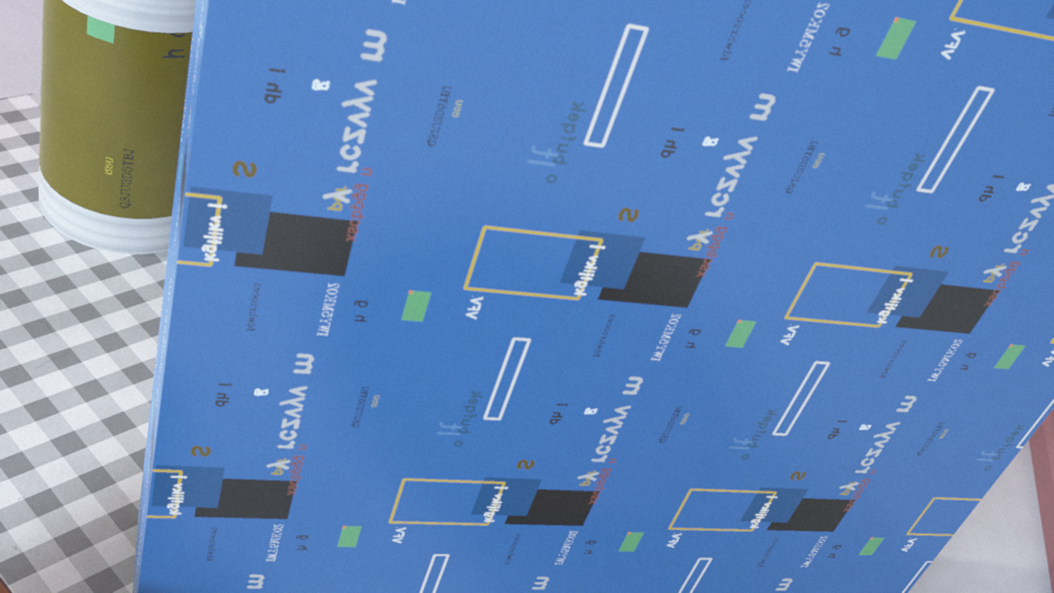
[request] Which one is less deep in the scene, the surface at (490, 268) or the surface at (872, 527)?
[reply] the surface at (490, 268)
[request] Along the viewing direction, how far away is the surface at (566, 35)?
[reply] 17.8cm
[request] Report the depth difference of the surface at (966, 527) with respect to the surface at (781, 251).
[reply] 18.4cm
